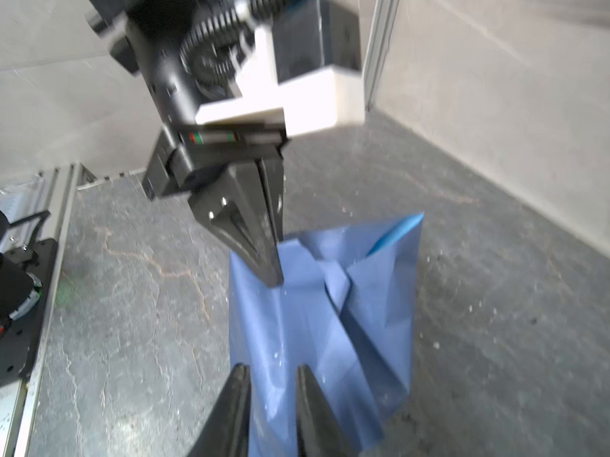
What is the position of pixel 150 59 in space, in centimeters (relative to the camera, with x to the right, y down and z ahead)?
(-9.8, -10.0, 15.2)

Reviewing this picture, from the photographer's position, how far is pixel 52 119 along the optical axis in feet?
1.413

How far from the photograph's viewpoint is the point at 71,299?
0.300 metres

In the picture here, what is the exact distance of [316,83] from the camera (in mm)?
103

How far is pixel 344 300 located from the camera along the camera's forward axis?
0.485ft

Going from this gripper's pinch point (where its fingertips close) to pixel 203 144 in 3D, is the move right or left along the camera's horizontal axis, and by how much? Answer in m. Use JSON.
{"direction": "left", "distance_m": 0.047}

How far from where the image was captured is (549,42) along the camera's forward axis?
1.394 ft

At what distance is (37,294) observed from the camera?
0.289m

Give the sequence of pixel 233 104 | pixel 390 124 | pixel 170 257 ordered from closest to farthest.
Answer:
pixel 233 104
pixel 170 257
pixel 390 124

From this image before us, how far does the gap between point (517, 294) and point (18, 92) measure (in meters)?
0.814

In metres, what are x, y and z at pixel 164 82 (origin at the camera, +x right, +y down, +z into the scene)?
(-0.088, -0.085, 0.151)

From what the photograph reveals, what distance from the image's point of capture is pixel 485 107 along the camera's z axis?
1.688ft

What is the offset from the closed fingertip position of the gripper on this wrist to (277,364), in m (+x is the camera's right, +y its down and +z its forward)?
(-0.004, 0.015, 0.037)

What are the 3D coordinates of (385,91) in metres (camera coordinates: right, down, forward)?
(0.205, -0.335, 0.701)

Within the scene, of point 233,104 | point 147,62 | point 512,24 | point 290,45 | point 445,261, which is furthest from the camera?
point 512,24

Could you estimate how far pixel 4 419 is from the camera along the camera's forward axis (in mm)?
217

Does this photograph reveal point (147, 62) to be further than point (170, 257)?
No

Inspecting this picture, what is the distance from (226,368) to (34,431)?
0.186m

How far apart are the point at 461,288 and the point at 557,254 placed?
0.158 meters

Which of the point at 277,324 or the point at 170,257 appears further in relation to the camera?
the point at 170,257

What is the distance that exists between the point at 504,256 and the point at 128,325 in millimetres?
501

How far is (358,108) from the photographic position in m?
0.124

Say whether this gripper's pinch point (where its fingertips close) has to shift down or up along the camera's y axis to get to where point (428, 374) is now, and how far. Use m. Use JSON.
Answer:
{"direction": "down", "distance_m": 0.089}

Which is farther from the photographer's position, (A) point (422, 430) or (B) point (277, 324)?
(A) point (422, 430)

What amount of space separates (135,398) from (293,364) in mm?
221

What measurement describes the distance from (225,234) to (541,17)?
0.558 m

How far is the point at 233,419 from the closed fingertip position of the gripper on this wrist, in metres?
0.030
